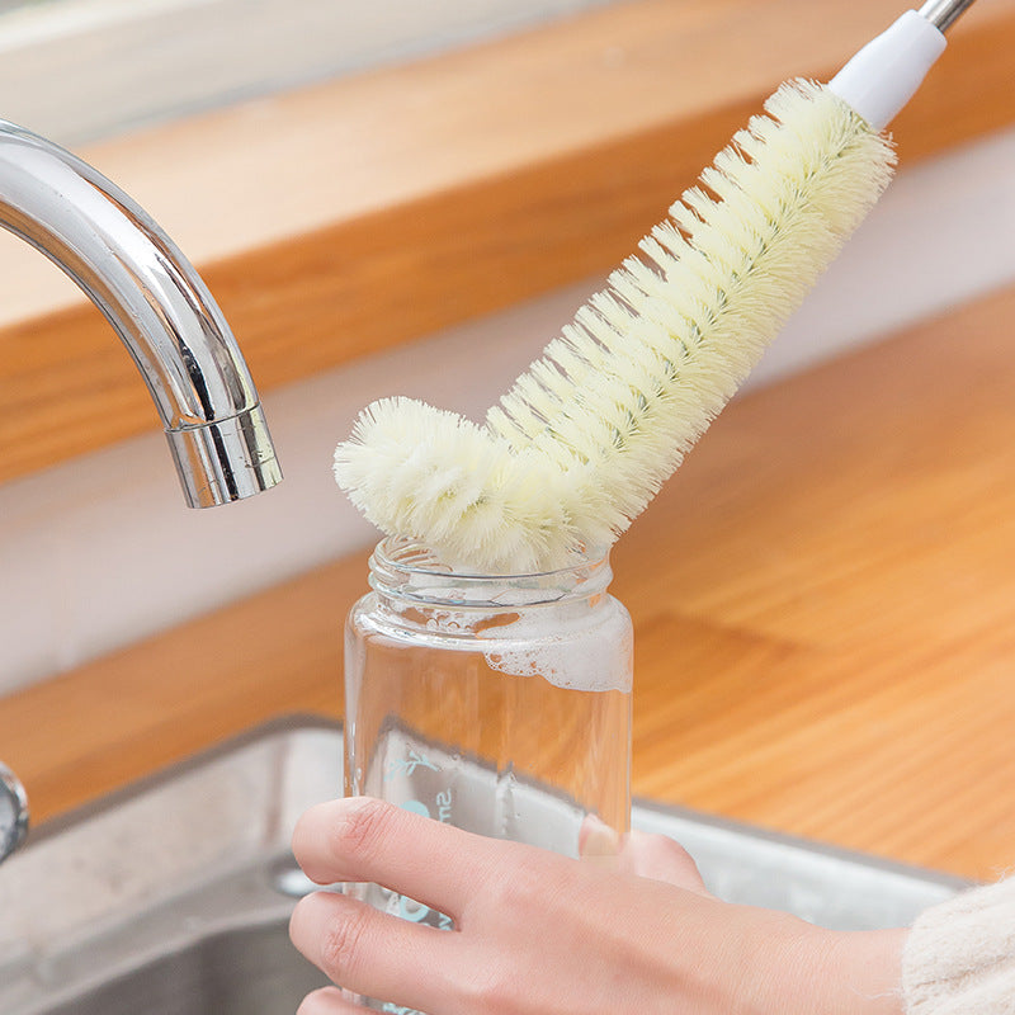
**Does the width of the curved brush head exceed 2 centimeters? True or false?**
true

**What's the span of the curved brush head along its longest direction?**
about 13.4 centimeters

**How long is the bottle mouth opening, as best you can tell?**
about 5.3 centimeters

**Exceeds 3 centimeters in width: the white plastic brush handle? True or false?**
false

